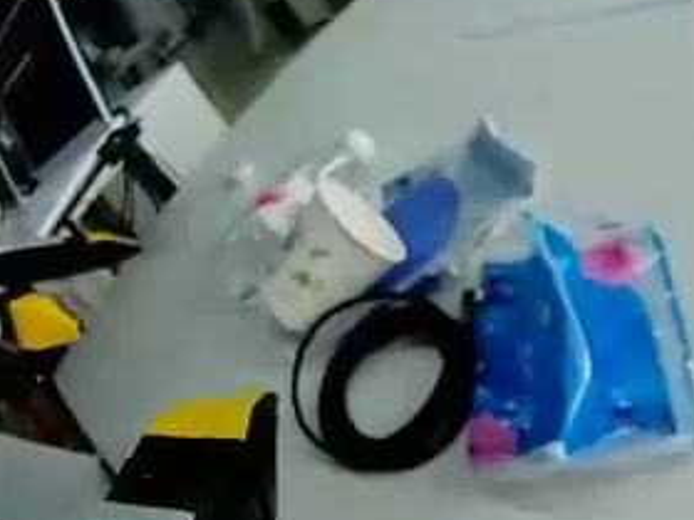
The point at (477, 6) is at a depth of 60.6 cm.
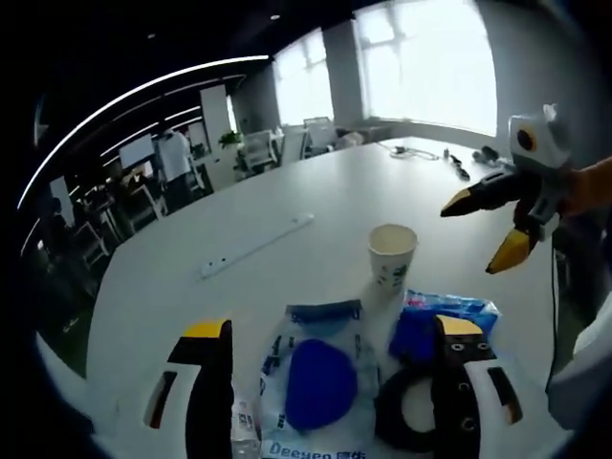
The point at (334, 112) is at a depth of 269.1 cm.
